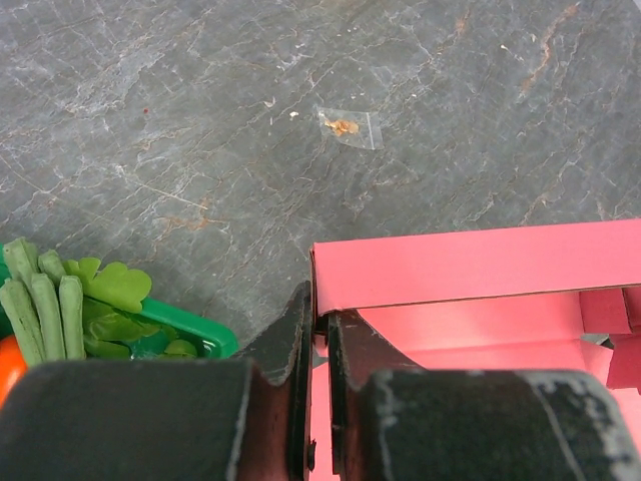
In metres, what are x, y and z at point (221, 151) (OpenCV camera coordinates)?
(-0.094, -0.080, 0.350)

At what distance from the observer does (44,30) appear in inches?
13.29

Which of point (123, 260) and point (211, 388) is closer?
point (211, 388)

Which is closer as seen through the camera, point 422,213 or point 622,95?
point 422,213

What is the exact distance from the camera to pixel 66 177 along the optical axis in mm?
317

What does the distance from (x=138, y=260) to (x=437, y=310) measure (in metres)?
0.24

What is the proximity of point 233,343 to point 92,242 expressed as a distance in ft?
0.49

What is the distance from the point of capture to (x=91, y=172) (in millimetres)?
322

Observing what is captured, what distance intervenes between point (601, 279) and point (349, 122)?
307mm

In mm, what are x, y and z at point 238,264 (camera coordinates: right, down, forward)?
(-74, 19, 333)

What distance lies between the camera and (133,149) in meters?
0.33

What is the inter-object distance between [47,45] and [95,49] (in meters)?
0.04

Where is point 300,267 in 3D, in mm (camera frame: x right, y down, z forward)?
(-23, 22, 344)

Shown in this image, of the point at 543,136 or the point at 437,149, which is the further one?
the point at 543,136

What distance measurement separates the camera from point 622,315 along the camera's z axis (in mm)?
167

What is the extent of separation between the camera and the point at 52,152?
0.32 metres

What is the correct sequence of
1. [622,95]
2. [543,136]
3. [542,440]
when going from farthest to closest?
[622,95]
[543,136]
[542,440]

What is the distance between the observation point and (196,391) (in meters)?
0.04

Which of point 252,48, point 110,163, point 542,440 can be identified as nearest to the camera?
point 542,440

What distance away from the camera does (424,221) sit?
1.244ft

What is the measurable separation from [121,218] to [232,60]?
0.18m

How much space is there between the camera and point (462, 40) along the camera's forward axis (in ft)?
1.43

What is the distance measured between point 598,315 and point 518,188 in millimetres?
263
